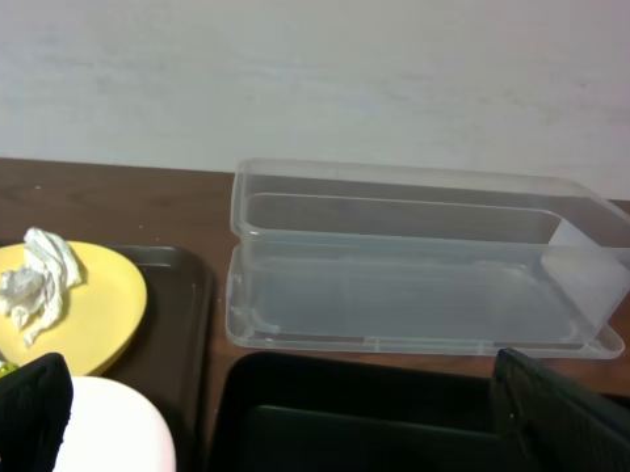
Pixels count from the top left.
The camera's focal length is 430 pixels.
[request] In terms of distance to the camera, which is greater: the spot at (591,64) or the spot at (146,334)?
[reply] The spot at (591,64).
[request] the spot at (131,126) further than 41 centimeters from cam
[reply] Yes.
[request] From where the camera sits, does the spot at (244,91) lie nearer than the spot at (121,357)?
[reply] No.
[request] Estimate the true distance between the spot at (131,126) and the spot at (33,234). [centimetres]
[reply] 26.7 centimeters.
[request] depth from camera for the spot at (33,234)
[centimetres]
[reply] 34.4 centimeters.
